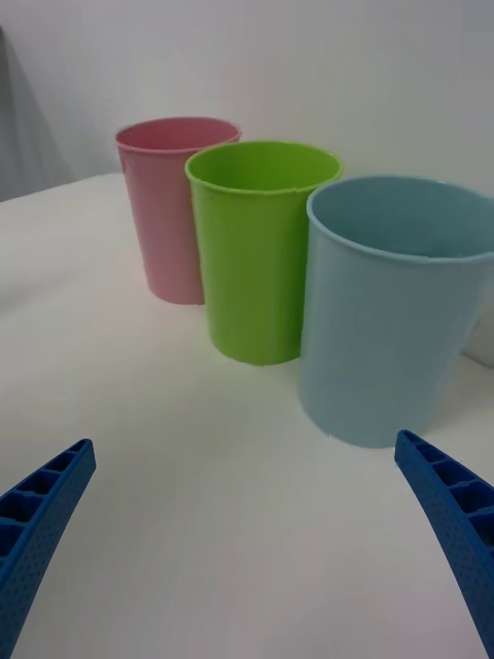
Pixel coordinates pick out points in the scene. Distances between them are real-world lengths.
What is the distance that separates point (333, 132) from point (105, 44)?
62.9 centimetres

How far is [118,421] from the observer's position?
0.445m

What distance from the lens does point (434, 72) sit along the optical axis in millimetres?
424

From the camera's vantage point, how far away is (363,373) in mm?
358

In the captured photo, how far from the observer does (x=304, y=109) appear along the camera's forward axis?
0.560 metres

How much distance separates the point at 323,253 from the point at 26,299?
50.7 centimetres

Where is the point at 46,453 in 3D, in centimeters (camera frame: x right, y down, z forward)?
(-20.2, 12.5, 41.5)

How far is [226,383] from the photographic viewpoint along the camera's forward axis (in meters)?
0.486

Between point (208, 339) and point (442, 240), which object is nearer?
point (442, 240)

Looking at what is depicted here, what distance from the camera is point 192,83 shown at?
0.704 metres

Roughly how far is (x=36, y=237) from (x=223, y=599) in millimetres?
732

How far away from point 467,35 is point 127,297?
1.707ft

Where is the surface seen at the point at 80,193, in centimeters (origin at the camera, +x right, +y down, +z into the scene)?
(-38.8, -33.4, 96.3)

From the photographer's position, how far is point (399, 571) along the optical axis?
1.063 feet

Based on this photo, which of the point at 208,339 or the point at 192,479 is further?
the point at 208,339

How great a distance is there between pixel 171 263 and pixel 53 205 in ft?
1.688

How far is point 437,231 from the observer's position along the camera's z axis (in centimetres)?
39.1

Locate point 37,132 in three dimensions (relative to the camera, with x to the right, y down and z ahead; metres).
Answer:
(-0.718, -0.702, 1.400)

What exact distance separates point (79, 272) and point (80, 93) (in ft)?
2.118

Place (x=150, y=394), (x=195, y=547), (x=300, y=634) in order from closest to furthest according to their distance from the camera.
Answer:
(x=300, y=634) → (x=195, y=547) → (x=150, y=394)

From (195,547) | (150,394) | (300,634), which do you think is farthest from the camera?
(150,394)

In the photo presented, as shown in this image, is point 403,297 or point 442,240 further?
point 442,240

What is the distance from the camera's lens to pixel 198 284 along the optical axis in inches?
23.26
